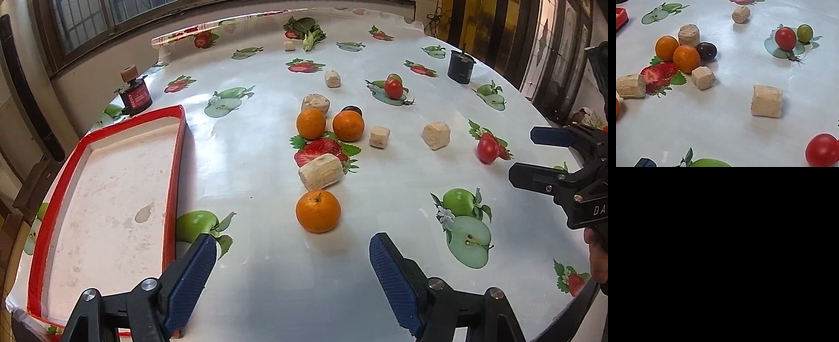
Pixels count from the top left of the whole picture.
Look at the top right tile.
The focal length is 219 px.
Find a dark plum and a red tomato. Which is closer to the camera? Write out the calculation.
Dark plum: at (706, 50), depth ≈ 27.3 cm
Red tomato: at (822, 151), depth ≈ 17.4 cm
Depths: 17.4 < 27.3
Answer: red tomato
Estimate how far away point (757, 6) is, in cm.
39.7
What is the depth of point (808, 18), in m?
0.369
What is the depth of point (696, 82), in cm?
24.7
